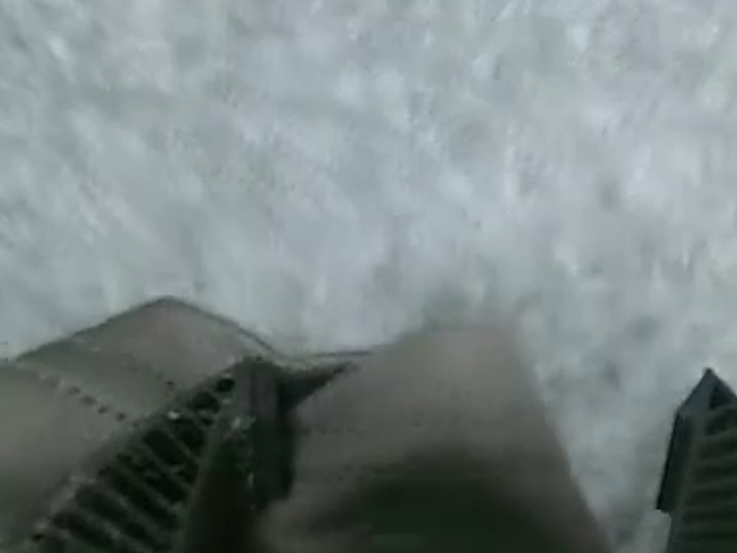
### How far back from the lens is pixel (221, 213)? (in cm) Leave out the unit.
12.2

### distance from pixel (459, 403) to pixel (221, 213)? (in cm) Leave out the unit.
4.0

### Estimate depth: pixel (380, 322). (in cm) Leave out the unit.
12.7

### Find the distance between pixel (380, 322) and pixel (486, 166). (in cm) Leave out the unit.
2.5

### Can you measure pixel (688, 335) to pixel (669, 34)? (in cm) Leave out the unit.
4.0

